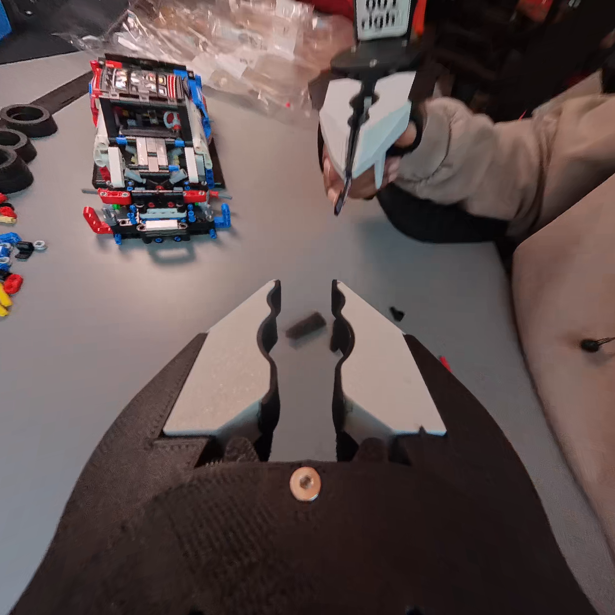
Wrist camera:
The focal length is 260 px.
The camera's distance to the half-built lego car at 150,150 comes out to 236 mm.
Checking the spot at pixel 32,23 against the grey table at 100,349, the farther from the camera turns out to be the spot at pixel 32,23.
The camera depth at the spot at pixel 223,426 is 64 mm.
